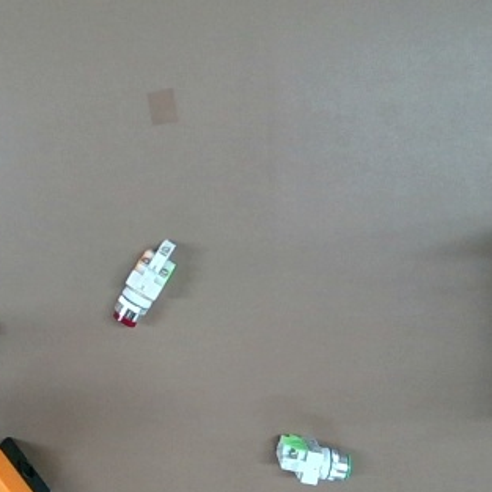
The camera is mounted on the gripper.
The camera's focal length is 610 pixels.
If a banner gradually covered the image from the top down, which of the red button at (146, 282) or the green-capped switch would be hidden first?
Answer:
the red button
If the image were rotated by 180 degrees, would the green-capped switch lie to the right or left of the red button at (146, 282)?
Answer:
left
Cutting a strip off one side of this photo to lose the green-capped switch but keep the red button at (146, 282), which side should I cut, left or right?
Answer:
right
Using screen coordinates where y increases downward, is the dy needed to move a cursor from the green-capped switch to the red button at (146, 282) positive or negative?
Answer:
negative
